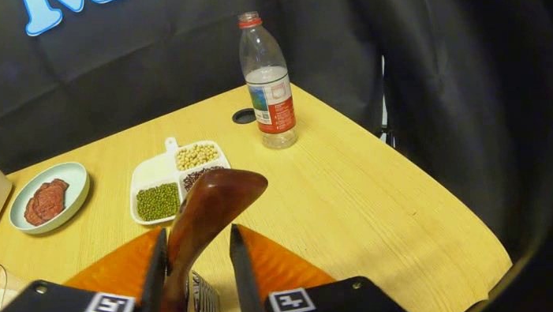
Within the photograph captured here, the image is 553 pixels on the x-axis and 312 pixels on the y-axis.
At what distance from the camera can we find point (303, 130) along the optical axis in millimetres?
403

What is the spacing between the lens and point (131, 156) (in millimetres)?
415

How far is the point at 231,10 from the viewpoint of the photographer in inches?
20.92

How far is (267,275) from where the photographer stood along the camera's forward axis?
102mm

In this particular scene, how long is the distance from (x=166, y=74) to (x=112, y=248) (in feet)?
1.59

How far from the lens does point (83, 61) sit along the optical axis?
434mm

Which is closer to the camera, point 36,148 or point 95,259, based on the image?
point 95,259

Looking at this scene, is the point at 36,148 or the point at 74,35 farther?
the point at 36,148

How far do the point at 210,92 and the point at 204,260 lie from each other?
0.52 m

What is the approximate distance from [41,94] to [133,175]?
0.43 meters

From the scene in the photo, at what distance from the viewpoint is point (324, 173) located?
0.33 metres

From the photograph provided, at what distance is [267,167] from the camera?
35.0cm

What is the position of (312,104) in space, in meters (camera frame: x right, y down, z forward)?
(0.071, -0.104, 0.462)

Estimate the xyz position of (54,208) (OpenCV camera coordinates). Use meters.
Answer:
(-0.352, 0.119, 0.290)

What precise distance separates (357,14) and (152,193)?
64.9 cm

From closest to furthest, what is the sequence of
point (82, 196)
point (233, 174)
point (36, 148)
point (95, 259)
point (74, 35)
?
point (233, 174), point (95, 259), point (82, 196), point (74, 35), point (36, 148)

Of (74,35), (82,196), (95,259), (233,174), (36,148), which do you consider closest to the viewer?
(233,174)

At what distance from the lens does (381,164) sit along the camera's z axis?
1.040ft

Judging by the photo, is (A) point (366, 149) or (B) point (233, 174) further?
(A) point (366, 149)

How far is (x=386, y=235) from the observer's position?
0.24 metres

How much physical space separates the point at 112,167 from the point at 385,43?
2.234 feet

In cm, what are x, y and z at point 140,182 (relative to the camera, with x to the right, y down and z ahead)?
(-20.3, 5.1, 34.3)

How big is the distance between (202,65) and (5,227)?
64.8cm
